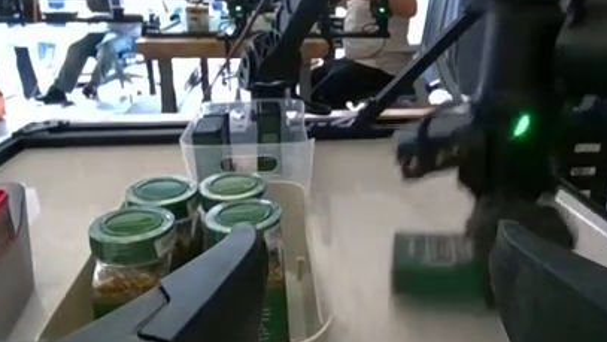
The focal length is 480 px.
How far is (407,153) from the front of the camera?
0.342 m

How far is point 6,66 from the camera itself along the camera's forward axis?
3.117 m

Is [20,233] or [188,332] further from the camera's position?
[20,233]

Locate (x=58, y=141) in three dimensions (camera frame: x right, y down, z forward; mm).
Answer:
(-391, -48, 797)

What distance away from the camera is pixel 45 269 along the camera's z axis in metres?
0.449

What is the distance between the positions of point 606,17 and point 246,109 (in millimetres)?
467

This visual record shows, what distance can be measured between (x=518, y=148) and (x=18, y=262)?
37.5cm

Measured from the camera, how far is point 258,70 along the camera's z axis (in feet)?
2.275

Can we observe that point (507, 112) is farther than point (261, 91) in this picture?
No

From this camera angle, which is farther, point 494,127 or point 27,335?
point 27,335

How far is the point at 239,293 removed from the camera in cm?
8.3

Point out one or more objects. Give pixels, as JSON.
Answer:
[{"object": "tin", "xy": [437, 266]}]

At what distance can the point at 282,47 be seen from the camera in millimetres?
650

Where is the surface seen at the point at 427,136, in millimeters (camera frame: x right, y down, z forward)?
(85, -24, 328)

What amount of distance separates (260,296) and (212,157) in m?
0.445

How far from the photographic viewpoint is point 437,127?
32.4 centimetres

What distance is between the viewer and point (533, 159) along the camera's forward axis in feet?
0.926

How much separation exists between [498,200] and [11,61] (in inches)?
137.62
